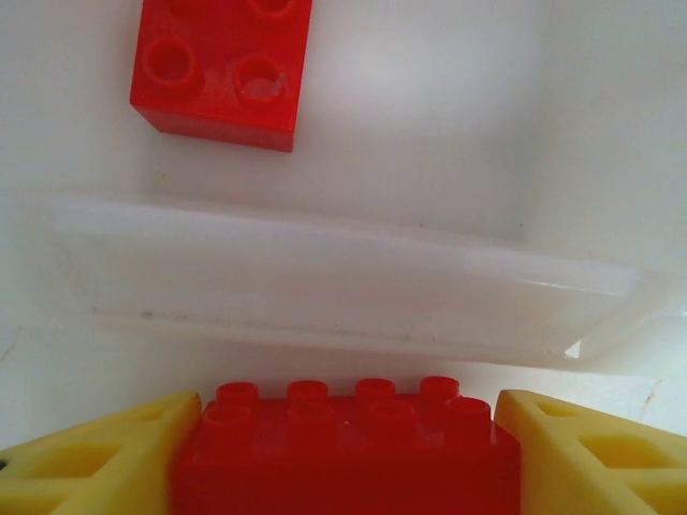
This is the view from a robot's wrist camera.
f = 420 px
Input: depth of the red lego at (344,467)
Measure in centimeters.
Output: 7.3
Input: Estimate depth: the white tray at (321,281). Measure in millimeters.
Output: 105
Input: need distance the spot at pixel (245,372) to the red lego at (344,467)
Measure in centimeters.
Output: 4.0
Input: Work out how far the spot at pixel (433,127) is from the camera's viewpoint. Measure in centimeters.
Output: 11.0
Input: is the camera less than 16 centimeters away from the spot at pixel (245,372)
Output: Yep.
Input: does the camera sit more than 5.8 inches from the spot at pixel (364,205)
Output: Nope.
